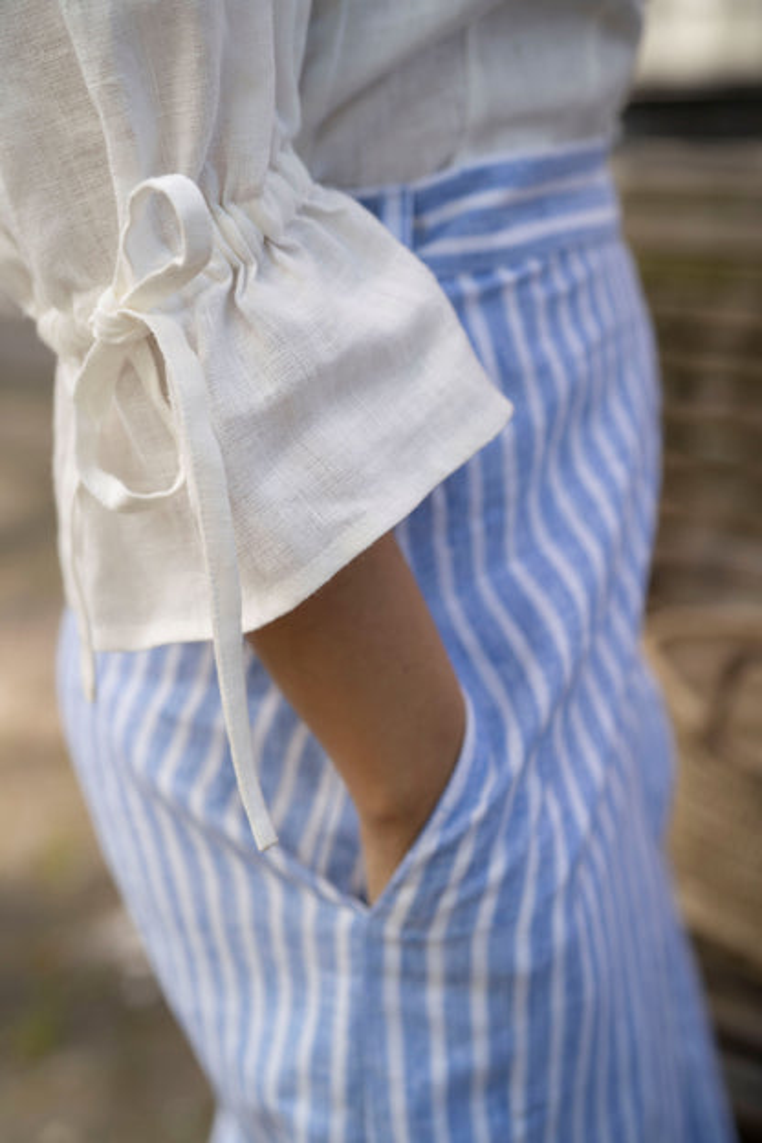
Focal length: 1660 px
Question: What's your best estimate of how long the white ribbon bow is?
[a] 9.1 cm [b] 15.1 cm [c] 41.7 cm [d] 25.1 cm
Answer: [d]

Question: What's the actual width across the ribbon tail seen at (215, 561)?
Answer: 1.1 cm

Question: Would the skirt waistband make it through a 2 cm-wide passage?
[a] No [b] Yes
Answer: [a]

